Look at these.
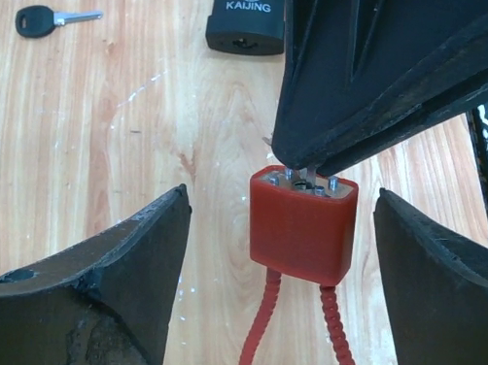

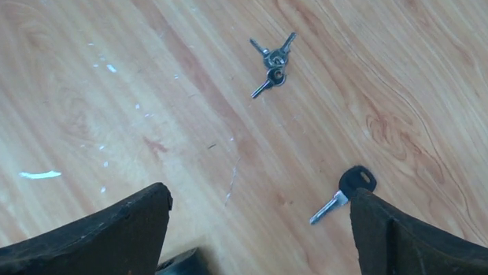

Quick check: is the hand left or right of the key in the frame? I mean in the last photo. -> Left
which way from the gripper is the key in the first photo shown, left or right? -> Left
